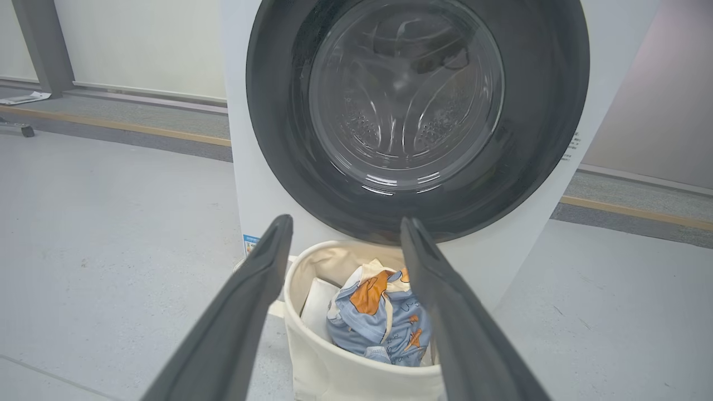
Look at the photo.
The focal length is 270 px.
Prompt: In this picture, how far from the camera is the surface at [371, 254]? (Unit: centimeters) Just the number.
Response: 57.3

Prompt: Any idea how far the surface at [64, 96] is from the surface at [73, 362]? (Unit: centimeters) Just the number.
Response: 188.4

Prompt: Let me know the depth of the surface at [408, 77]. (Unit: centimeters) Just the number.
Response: 44.1

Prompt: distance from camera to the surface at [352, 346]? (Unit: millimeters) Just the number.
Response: 422

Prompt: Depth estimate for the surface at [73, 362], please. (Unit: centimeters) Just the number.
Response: 49.9

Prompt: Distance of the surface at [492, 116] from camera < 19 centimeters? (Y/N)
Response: N

